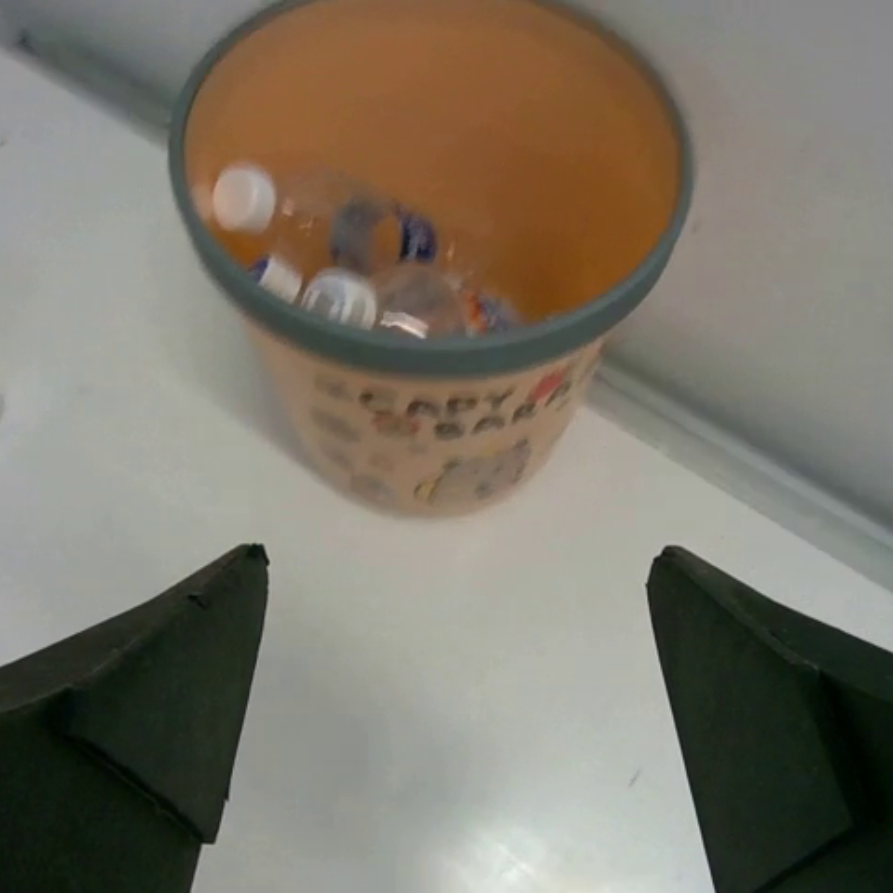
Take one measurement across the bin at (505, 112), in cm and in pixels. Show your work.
Actual size ≈ 23.2 cm
Edges: (248, 327), (669, 96)
Size in the image = sqrt((669 - 248)^2 + (327 - 96)^2) = 480 px
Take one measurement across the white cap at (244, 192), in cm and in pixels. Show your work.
Actual size ≈ 3.2 cm
Edges: (244, 164), (244, 229)
Size in the image = 229 - 164 = 65 px
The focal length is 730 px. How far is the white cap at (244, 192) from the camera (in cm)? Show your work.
Distance = focal length * actual size / size in the image = 730 * 3.2 / 65 = 35.9 cm
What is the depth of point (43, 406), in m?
0.538
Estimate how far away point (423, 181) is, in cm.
48.2
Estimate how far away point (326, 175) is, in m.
0.436
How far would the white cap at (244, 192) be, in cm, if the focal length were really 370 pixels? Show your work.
Distance = focal length * actual size / size in the image = 370 * 3.2 / 65 = 18.2 cm
